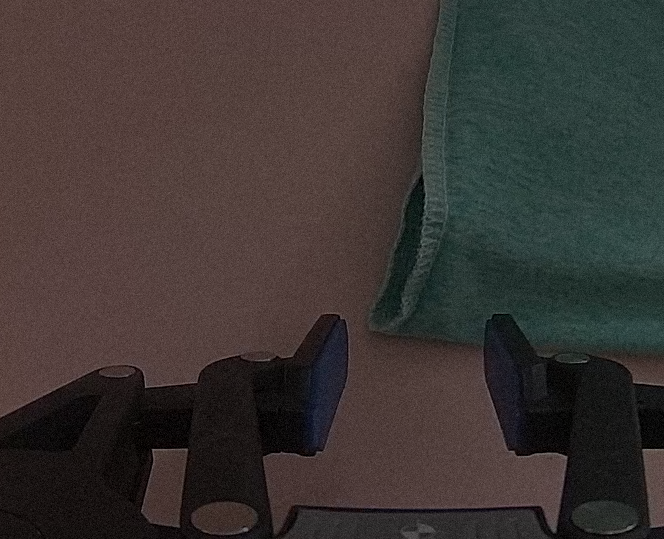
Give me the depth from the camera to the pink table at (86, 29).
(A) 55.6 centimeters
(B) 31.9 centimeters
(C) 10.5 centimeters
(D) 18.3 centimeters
(D) 18.3 centimeters
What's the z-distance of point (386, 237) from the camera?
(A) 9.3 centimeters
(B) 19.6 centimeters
(B) 19.6 centimeters
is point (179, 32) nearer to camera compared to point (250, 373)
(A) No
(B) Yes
(A) No
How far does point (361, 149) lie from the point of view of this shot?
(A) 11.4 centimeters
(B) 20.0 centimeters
(B) 20.0 centimeters
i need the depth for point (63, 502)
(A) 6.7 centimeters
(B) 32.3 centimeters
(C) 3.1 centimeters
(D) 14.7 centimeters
(A) 6.7 centimeters
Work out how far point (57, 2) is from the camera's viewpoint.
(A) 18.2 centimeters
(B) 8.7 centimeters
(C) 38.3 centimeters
(A) 18.2 centimeters
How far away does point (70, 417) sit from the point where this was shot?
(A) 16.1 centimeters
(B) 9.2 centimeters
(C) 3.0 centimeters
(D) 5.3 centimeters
(B) 9.2 centimeters
